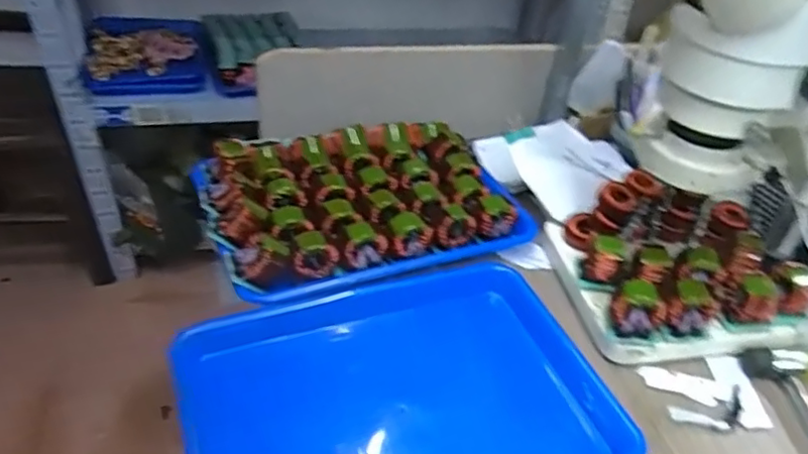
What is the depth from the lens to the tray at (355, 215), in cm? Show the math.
Edge pixels: (220, 257), (523, 208)
Actual span across the view ~ 34.2 cm
Apparent span = sqrt((523 - 220)**2 + (257 - 208)**2) = 307 px
Focal length ~ 620 px
Depth = focal length * actual span / apparent span = 620 * 34.2 / 307 = 69.1 cm
